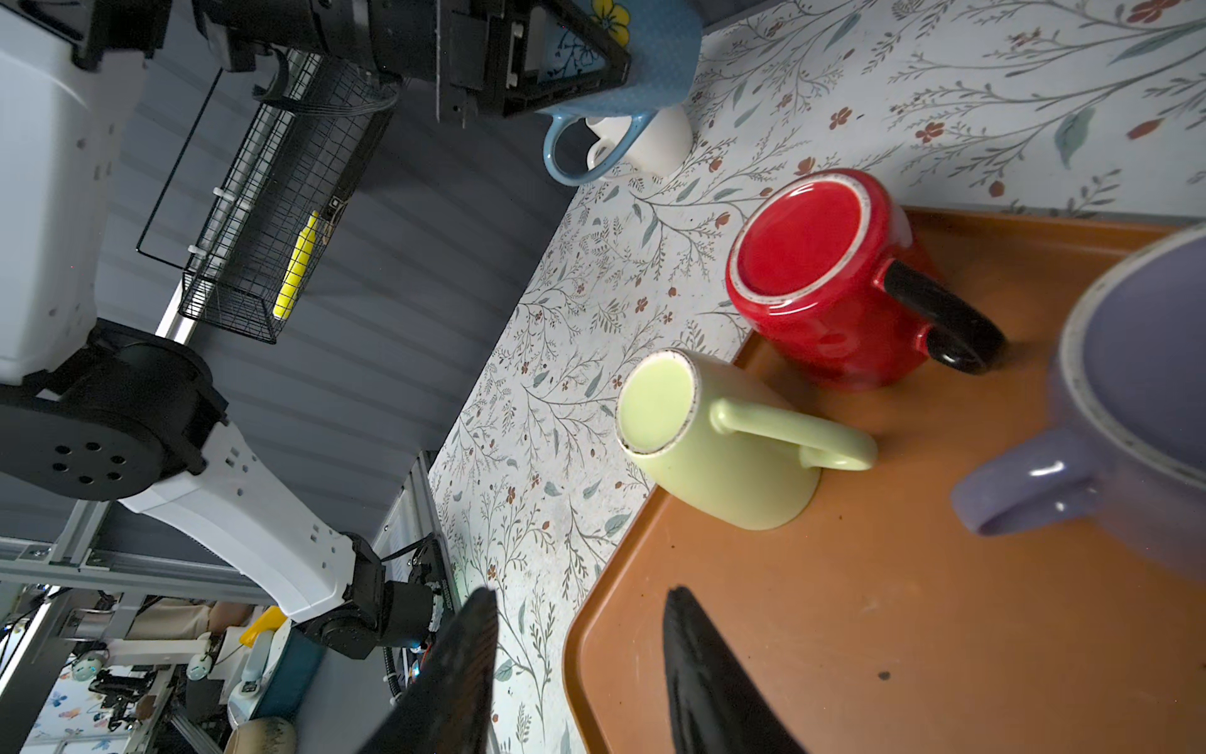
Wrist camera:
If the white mug at x=659, y=150 and the black handle were lined up directly in front of the lens without changing how far each is from it, which would stay fully visible, the black handle or the white mug at x=659, y=150? -> The black handle
Suppose two copies of the purple mug at x=1065, y=480 slid sideways at the same speed in opposite directions. Which way, right or left, is the one that exits the photo last going? -> Left
Would the purple mug at x=1065, y=480 lead if the blue mug at x=655, y=29 and the purple mug at x=1065, y=480 got reeled in toward the camera together? -> Yes
With pixel columns counted from the left edge, is the centre column minus the black handle's column positive or negative? -> Negative
If this image were projected onto a see-through screen, is the red mug at x=831, y=276 on the left or right for viewers on the projector's side? -> Right
If the blue mug at x=655, y=29 stays put and the black handle is nudged sideways toward it, is the black handle nudged right or left? -> Left
